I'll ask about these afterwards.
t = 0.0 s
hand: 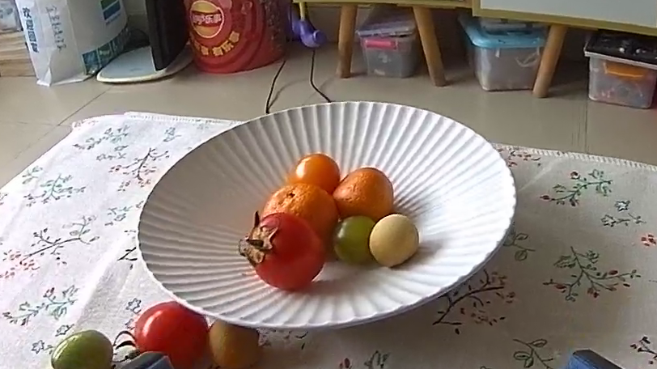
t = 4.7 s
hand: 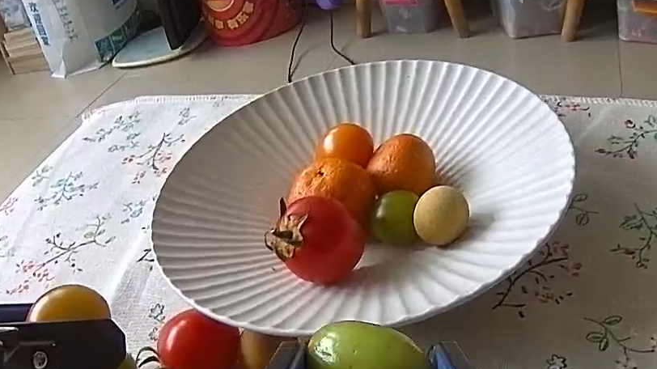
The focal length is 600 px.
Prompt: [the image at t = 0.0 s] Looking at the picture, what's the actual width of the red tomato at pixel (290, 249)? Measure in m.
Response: about 0.037 m

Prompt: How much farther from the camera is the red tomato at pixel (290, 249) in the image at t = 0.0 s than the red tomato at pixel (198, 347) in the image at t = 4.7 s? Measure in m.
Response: 0.043 m

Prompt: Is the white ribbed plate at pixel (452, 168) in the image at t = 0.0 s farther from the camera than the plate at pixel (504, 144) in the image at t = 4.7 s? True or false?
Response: true

